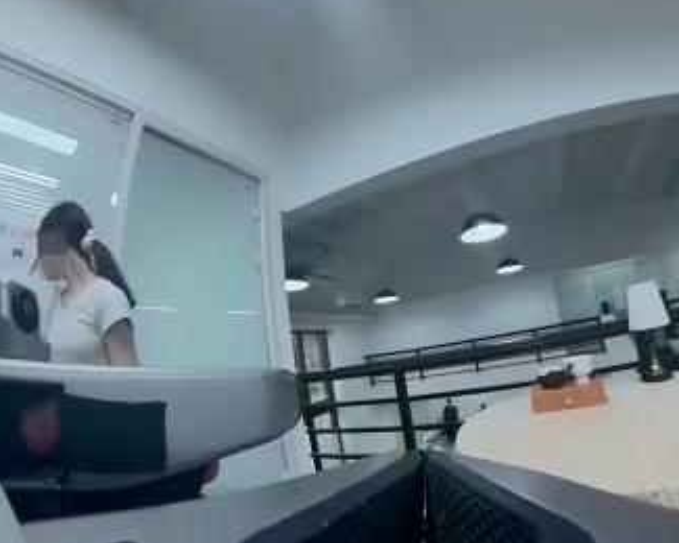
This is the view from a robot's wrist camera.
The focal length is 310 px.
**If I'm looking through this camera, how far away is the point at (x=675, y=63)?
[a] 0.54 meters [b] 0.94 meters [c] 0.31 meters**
[b]

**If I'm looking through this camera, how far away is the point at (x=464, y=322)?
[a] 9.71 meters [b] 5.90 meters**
[b]

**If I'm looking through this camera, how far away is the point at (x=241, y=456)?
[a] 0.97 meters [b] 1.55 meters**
[b]

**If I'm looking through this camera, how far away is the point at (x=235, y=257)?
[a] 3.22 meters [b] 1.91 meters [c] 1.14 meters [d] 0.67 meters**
[b]

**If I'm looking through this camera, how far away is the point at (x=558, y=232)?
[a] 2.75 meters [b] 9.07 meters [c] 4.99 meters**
[c]

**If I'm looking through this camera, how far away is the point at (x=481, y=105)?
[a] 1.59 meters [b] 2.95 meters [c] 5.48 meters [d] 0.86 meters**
[a]

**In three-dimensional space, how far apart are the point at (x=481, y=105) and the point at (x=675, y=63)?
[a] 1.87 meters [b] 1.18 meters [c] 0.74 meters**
[b]

